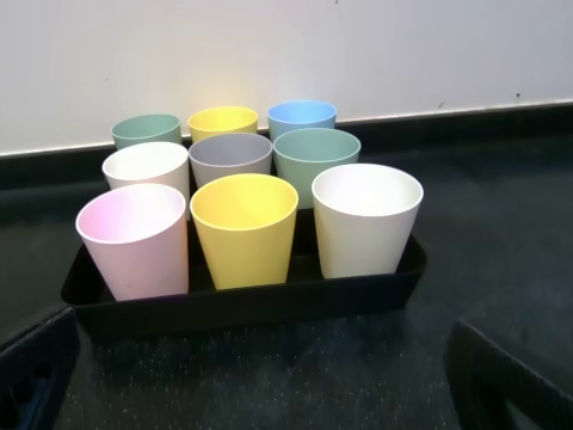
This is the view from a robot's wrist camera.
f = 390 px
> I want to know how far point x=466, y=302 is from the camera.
31.0 centimetres from the camera.
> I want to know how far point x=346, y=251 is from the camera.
27.3 centimetres from the camera.
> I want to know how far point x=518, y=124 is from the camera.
55.2 centimetres from the camera.
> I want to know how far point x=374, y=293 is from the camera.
28.4 centimetres from the camera.
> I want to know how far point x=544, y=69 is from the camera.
53.5 centimetres from the camera.
